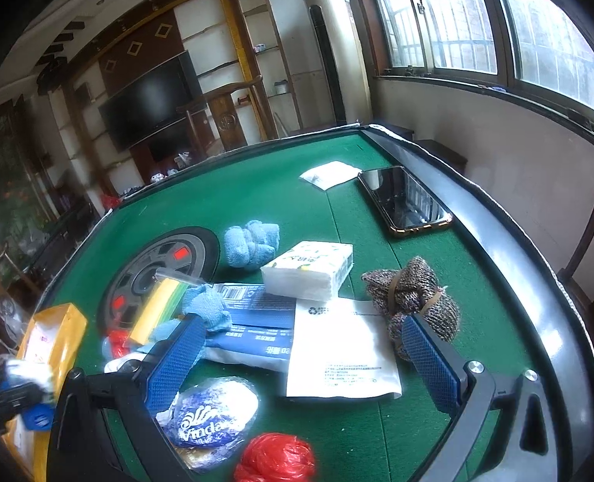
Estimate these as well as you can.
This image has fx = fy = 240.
I want to know how far the round blue-and-white tissue packet at (x=211, y=412) is from the flat white pouch at (x=342, y=354). Answer in mm. Roughly is fine.

95

Is the camera more than 960 mm away from the surface at (x=388, y=57)? Reply YES or NO.

YES

So how far away from us is the surface at (x=464, y=308) in this picture (mm)? Roughly is fine.

151

